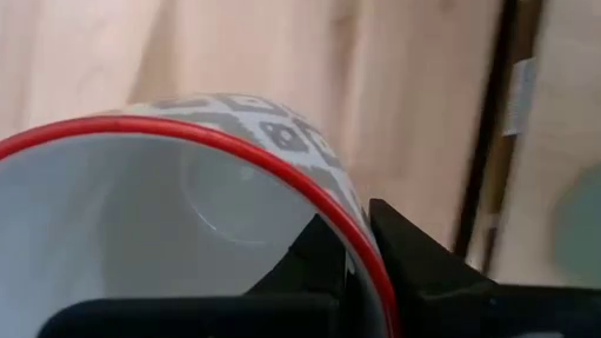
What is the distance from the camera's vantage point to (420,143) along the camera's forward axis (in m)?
0.211

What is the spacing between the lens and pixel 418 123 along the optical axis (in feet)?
0.691

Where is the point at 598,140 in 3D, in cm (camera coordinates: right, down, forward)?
(16.9, -1.6, 20.8)

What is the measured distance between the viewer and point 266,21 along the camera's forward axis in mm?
210

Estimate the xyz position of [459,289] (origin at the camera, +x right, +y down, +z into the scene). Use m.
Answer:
(0.025, 0.019, 0.060)

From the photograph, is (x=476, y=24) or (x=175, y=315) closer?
(x=175, y=315)

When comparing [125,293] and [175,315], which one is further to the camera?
[125,293]

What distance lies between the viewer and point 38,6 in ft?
0.694

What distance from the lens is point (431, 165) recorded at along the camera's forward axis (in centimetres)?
21.1

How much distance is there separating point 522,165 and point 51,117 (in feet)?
0.863

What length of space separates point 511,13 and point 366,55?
8.6cm

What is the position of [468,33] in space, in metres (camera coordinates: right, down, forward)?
(0.095, -0.076, 0.208)

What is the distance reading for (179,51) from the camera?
21.1 centimetres

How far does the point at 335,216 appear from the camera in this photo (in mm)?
65

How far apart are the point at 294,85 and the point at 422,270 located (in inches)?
6.28

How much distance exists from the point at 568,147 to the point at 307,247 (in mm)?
202

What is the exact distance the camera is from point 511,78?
0.208 m

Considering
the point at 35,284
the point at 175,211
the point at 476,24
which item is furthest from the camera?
the point at 476,24

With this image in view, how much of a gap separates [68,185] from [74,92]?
5.55 inches

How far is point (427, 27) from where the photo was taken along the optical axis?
0.209 meters

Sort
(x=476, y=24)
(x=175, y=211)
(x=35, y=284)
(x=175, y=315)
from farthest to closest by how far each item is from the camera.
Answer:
1. (x=476, y=24)
2. (x=175, y=211)
3. (x=35, y=284)
4. (x=175, y=315)

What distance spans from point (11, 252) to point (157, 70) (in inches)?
5.49

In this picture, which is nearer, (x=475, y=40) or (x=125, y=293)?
(x=125, y=293)
